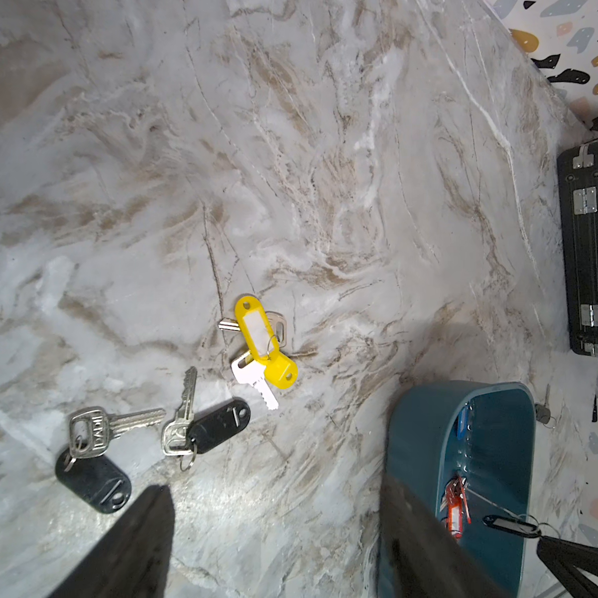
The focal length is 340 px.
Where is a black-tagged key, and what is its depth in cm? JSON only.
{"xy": [215, 427], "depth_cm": 23.2}
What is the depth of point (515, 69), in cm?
41.4
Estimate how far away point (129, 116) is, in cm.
19.8
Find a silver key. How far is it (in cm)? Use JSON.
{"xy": [94, 427], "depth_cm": 19.6}
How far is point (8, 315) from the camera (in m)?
0.17
